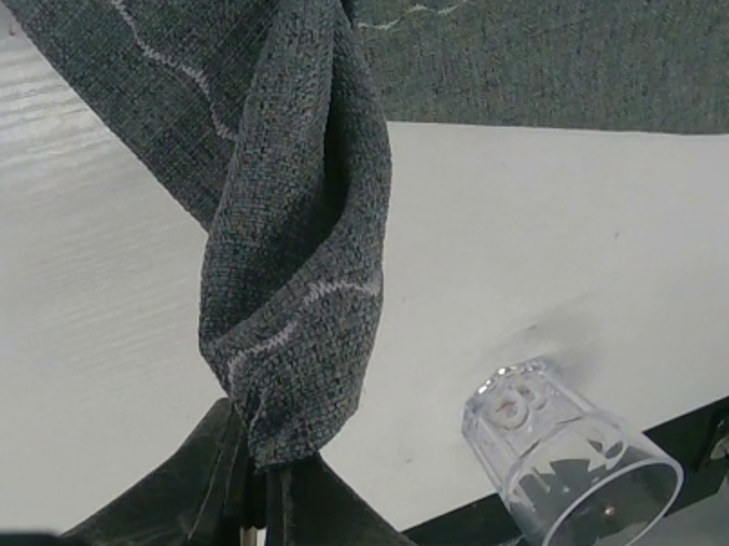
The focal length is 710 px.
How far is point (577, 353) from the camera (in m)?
0.413
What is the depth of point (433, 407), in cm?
39.3
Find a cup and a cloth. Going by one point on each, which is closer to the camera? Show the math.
Cup: pixel (586, 485), depth ≈ 34.0 cm
Cloth: pixel (228, 28), depth ≈ 14.9 cm
Depths: 14.9 < 34.0
Answer: cloth
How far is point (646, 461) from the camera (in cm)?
33.8
